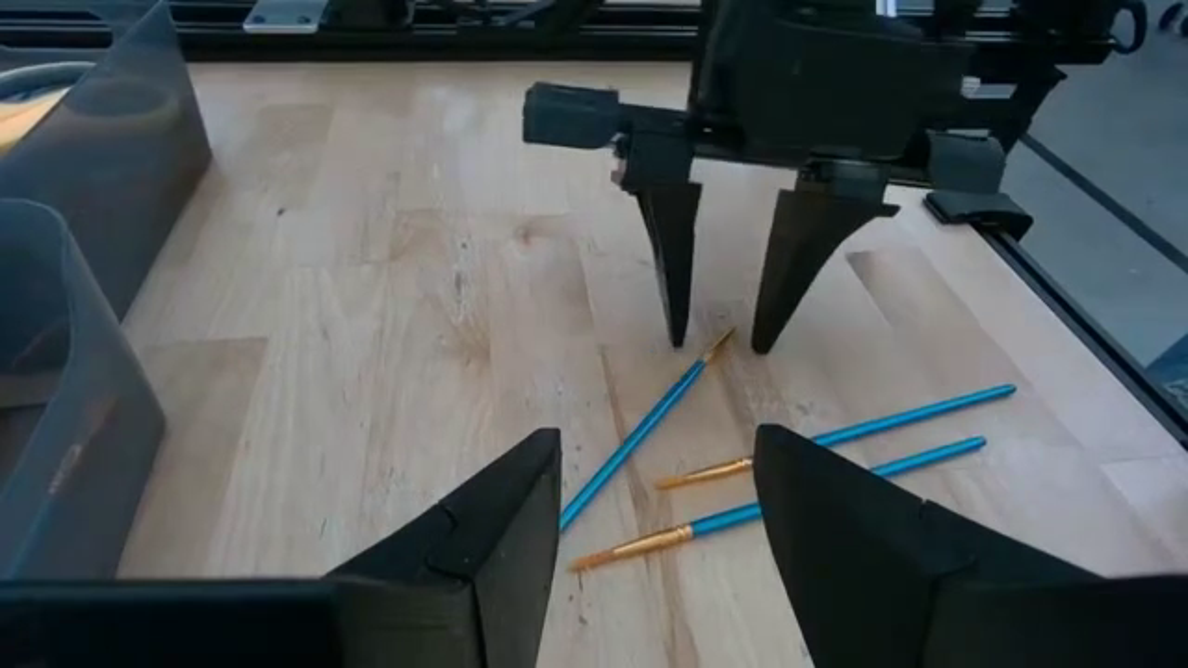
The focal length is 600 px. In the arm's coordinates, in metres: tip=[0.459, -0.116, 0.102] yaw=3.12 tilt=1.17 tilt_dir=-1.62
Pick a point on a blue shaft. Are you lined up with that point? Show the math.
Blue shaft: at (724, 520)
Going straight down, the gripper lands at: (607, 652)
Error right in the image: about 0.040 m
Error up in the image: about 0.043 m
Image right, in the arm's axes = (cos(yaw), sin(yaw)) = (cos(3.12), sin(3.12)) = (-1.000, 0.022)
Image up, in the arm's axes = (-sin(yaw), cos(yaw)) = (-0.022, -1.000)
Move = error right * image right + error up * image up = 0.040 * (-1.000, 0.022) + 0.043 * (-0.022, -1.000) = (-0.041, -0.042) m
Target = tip + move = (0.459, -0.116) + (-0.041, -0.042) = (0.418, -0.158) m
Distance to move = sqrt((-0.041)^2 + (-0.042)^2) = 0.059 m
Lined up (within 0.02 m)? 0.059 >= 0.02, so no
